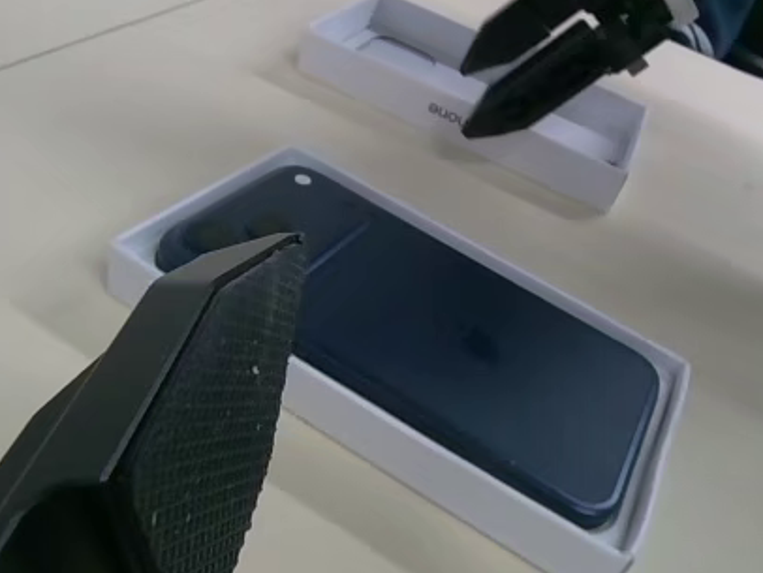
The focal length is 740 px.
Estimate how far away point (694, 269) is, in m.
0.349
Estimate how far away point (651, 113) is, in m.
0.490
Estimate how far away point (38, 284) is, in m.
0.224
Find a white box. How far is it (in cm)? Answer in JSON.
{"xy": [589, 560], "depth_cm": 19.2}
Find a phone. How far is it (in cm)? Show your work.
Pixel: (542, 401)
Endpoints: (209, 208), (638, 457)
Size in the image = √((638 - 209)² + (457 - 208)²) = 496 px
Actual size ≈ 16.1 cm
Distance from the camera = focal length × actual size / size in the image = 740 × 16.1 / 496 = 24.0 cm
